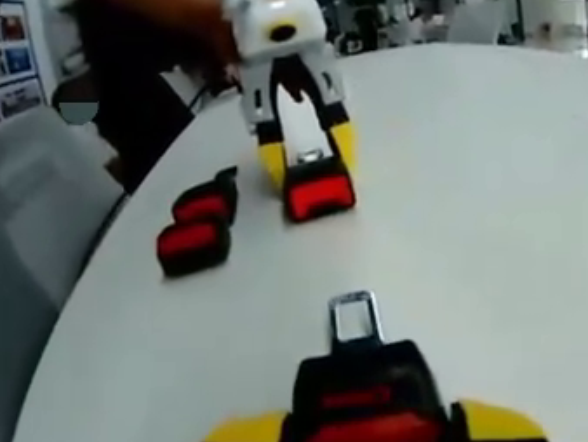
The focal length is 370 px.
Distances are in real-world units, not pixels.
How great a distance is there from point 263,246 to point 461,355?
0.159 m

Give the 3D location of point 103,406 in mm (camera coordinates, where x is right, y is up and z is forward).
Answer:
(-109, -96, 164)

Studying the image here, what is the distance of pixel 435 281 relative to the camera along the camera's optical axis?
0.588 ft

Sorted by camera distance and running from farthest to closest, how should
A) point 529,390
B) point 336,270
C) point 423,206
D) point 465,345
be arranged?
1. point 423,206
2. point 336,270
3. point 465,345
4. point 529,390

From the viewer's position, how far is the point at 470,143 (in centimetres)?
33.1

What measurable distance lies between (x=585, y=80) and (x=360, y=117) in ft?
1.522

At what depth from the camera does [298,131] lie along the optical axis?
52.8 centimetres

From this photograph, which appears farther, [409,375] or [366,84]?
[366,84]

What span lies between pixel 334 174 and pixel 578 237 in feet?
0.549

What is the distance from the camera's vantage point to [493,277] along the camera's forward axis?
0.167 metres

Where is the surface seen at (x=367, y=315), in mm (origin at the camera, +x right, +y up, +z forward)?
(34, -44, 165)

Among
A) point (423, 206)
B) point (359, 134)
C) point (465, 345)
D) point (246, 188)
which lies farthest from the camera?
point (359, 134)

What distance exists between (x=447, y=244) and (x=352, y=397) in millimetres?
129

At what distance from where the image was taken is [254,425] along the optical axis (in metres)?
0.093

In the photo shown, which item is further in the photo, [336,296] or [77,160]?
[77,160]

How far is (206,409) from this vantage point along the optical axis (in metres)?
0.148

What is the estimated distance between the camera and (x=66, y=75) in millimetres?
2033

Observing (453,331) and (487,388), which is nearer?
(487,388)

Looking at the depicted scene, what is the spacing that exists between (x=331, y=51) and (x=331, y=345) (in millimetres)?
261

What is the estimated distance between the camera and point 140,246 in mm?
330

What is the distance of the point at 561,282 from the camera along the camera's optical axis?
0.147 metres

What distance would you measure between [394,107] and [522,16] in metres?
5.974

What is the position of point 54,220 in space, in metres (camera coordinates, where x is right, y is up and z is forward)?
(-0.282, 0.007, 0.365)
